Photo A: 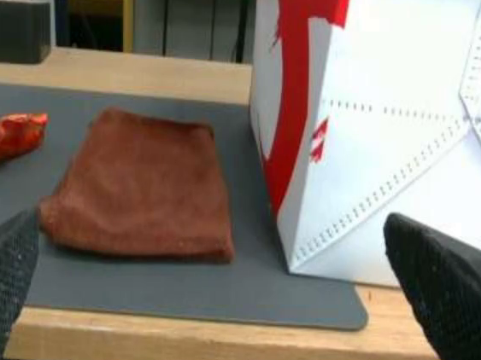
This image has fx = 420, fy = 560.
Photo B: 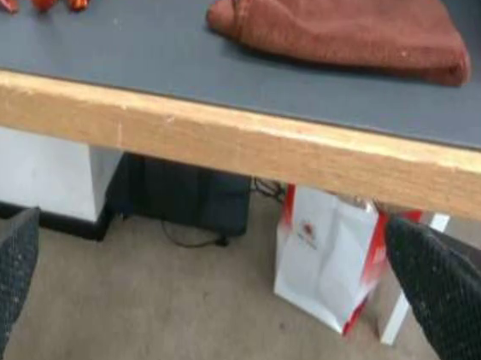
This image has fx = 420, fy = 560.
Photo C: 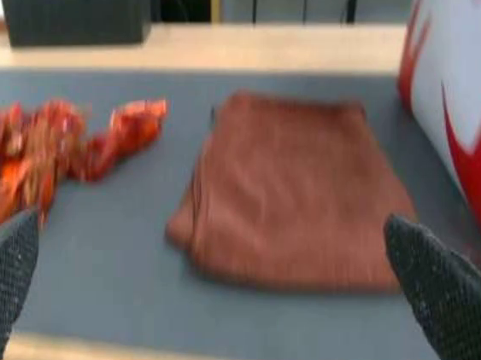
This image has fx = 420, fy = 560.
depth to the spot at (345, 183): 0.292 m
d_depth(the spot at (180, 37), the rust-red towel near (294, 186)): 0.388 m
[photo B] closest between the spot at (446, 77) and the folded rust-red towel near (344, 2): the spot at (446, 77)
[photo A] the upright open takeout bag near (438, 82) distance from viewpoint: 0.262 m
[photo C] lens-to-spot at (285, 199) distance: 0.274 m
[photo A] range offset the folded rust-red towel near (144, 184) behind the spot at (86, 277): 0.082 m
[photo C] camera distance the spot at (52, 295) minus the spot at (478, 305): 0.125 m
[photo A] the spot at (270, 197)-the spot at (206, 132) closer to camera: the spot at (270, 197)
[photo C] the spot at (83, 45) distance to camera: 0.635 m
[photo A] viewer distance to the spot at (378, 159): 0.268 m
